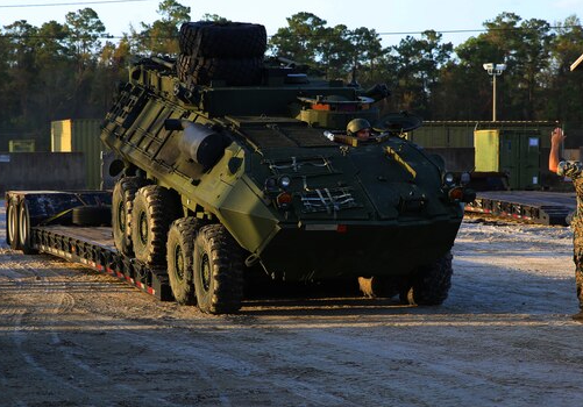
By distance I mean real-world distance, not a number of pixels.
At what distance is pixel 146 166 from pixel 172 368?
5244 millimetres

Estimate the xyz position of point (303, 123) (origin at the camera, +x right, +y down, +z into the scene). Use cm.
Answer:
(13, -90, 1334)

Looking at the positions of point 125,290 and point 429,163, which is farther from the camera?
point 125,290

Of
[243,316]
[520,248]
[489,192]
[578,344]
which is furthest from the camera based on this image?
[489,192]

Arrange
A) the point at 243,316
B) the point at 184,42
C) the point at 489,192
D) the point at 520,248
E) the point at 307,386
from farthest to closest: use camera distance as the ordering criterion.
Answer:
1. the point at 489,192
2. the point at 520,248
3. the point at 184,42
4. the point at 243,316
5. the point at 307,386

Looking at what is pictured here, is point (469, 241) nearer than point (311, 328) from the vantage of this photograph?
No

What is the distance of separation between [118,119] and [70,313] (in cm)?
448

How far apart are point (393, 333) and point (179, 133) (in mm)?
3966

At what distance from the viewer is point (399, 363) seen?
9441 mm

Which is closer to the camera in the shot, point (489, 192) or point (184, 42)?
point (184, 42)

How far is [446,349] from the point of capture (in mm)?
10062

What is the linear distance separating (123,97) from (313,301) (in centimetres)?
490

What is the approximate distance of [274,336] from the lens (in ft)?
35.7

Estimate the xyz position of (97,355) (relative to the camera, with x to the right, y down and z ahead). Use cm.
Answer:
(-164, 128, 998)

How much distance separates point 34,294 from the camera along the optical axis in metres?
14.1

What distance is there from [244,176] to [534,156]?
24.9 metres

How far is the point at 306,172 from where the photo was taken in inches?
465

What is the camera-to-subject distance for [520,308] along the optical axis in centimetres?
1254

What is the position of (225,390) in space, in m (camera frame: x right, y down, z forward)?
(-0.48, 1.35, 8.52)

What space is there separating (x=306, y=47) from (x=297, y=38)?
0.95 meters

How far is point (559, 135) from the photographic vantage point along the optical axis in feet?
37.4

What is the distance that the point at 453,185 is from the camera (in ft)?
39.4

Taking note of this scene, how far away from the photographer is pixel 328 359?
9.67m
